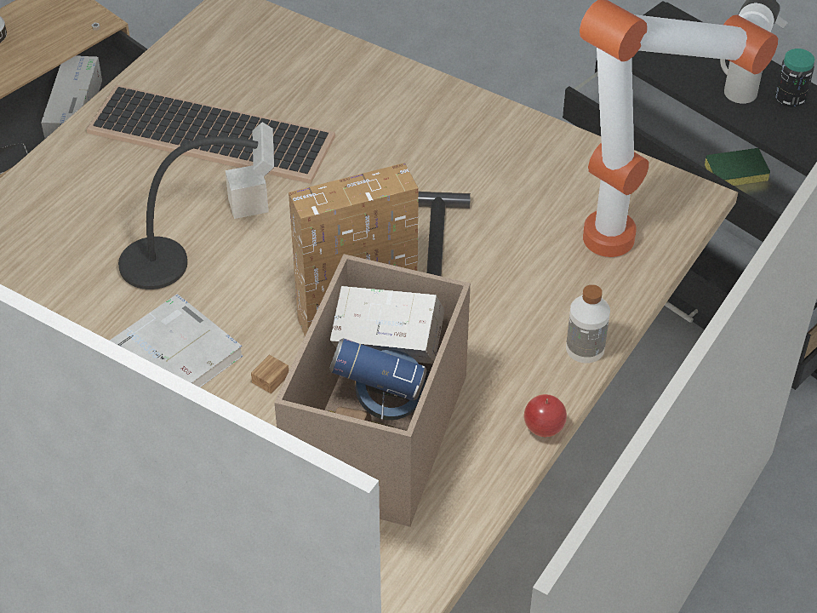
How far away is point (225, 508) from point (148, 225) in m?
0.78

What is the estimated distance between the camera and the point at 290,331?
264.2 centimetres

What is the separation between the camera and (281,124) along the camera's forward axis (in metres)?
2.95

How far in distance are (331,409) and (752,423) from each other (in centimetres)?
81.6

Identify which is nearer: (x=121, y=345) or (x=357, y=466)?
(x=357, y=466)

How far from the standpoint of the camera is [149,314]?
2631 mm

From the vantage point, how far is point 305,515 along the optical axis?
1.90 metres

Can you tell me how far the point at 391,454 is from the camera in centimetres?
227.0

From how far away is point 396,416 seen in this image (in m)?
2.37

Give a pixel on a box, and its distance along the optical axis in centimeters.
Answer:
(246, 191), 277.3 centimeters

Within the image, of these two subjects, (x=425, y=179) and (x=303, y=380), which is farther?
(x=425, y=179)

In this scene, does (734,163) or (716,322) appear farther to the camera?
(734,163)

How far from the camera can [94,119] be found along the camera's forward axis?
9.717ft

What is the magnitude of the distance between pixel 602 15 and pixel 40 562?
1182 millimetres

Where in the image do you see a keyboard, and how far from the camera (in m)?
(202, 120), 2.956 m

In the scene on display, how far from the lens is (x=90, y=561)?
7.769 ft

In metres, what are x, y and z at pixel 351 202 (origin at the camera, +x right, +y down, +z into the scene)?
(-0.086, -0.156, 2.424)

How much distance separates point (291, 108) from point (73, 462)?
40.96 inches

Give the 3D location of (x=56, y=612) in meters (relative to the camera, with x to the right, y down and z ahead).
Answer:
(-0.563, 0.490, 2.592)
